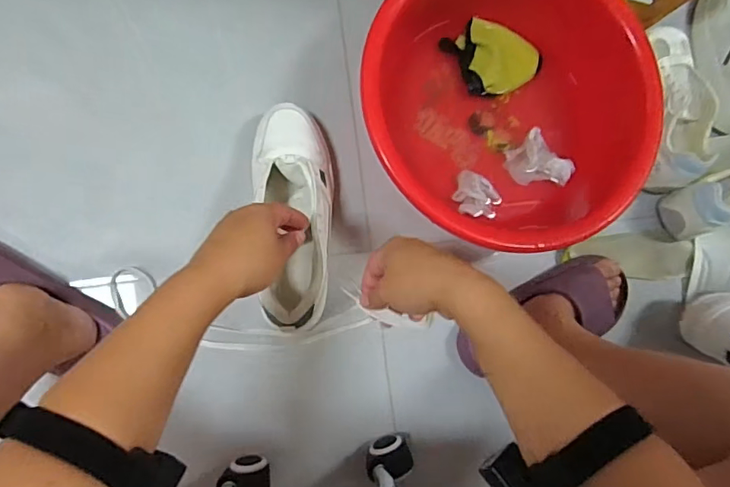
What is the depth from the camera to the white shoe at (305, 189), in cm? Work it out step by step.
Opposite edges: (288, 103), (303, 327)
Physical span across the line of sight ≈ 28.4 cm
Apparent span = √((303 - 288)² + (327 - 103)²) = 225 px
Focal length ≈ 500 px
Distance = focal length × physical span / apparent span = 500 × 28.4 / 225 = 63.1 cm
